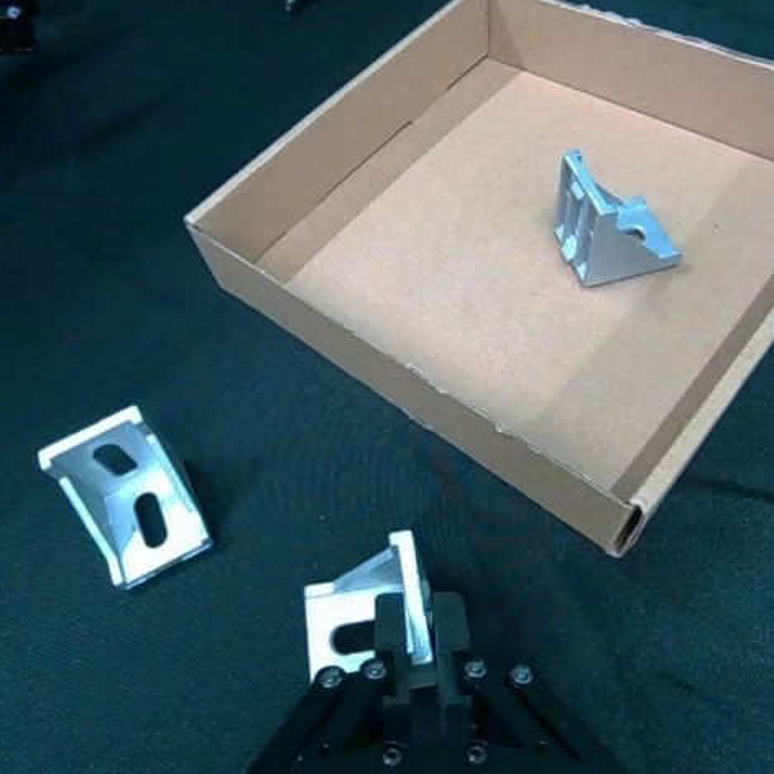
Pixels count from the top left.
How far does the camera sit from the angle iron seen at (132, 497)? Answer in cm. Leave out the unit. 23
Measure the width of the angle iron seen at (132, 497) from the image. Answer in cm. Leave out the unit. 4
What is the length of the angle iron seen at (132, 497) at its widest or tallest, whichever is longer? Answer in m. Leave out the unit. 0.05
